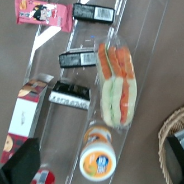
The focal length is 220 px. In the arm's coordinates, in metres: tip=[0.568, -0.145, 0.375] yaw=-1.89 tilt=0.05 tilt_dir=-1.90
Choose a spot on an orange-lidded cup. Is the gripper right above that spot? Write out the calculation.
Orange-lidded cup: at (97, 158)
Where the gripper would land: (106, 90)
Error right in the image ≈ -0.015 m
Error up in the image ≈ -0.104 m
Image right, in the arm's axes = (cos(yaw), sin(yaw)) = (cos(-1.89), sin(-1.89)) = (-0.314, -0.949)
Image up, in the arm's axes = (-sin(yaw), cos(yaw)) = (0.949, -0.314)
Move = error right * image right + error up * image up = -0.015 * (-0.314, -0.949) + (-0.104) * (0.949, -0.314) = (-0.094, 0.047) m
Target = tip + move = (0.568, -0.145) + (-0.094, 0.047) = (0.474, -0.098) m
Length of the move = sqrt((-0.094)^2 + 0.047^2) = 0.105 m
Lined up (within 0.02 m)? 0.105 >= 0.02, so no
